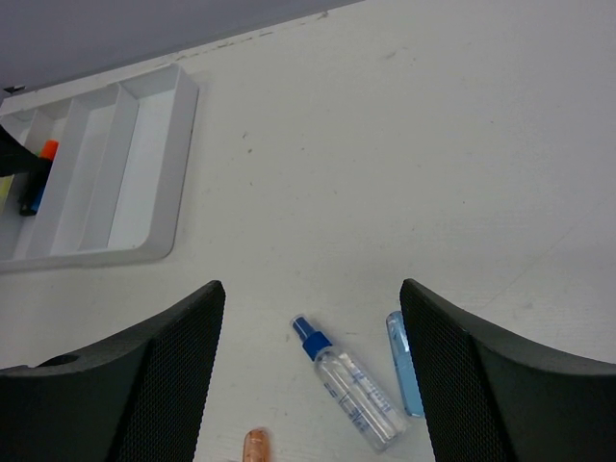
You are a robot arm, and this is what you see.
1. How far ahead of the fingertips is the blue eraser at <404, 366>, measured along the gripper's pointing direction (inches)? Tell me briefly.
Approx. 1.4 inches.
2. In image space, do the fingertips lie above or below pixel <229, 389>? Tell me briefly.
The fingertips appear above pixel <229, 389> in the picture.
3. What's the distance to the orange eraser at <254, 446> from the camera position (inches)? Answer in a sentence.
The depth is 13.1 inches.
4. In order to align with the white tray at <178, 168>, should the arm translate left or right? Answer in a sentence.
That's left.
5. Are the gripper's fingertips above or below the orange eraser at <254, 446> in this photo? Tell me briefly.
The gripper's fingertips appear above the orange eraser at <254, 446> in the photo.
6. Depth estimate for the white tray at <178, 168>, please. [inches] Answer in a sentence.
It's about 18.9 inches away.
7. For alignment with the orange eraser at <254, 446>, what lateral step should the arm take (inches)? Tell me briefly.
2.1 inches to the left, more or less.
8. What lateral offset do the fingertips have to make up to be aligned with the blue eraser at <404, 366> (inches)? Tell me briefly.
2.9 inches to the right or so.
